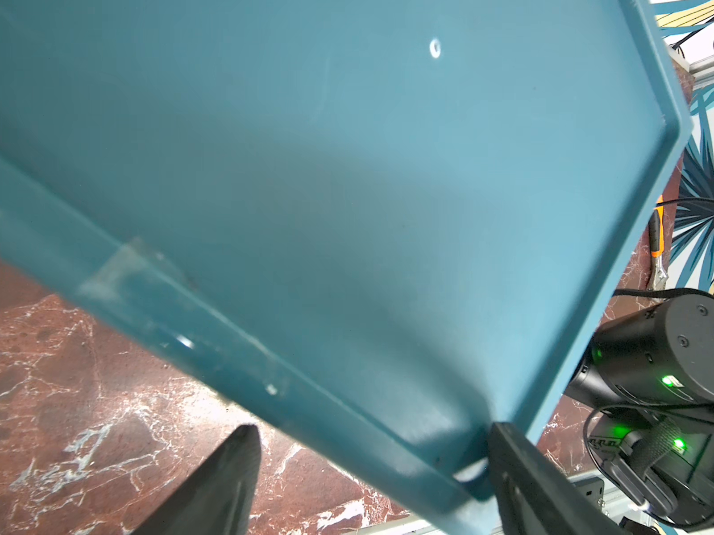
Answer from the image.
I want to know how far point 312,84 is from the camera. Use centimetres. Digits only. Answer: 7.7
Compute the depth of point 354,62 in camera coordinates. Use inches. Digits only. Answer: 3.3
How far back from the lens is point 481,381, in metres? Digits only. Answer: 0.105
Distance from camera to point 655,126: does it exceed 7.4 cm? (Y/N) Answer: Y
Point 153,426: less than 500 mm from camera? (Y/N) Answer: Y
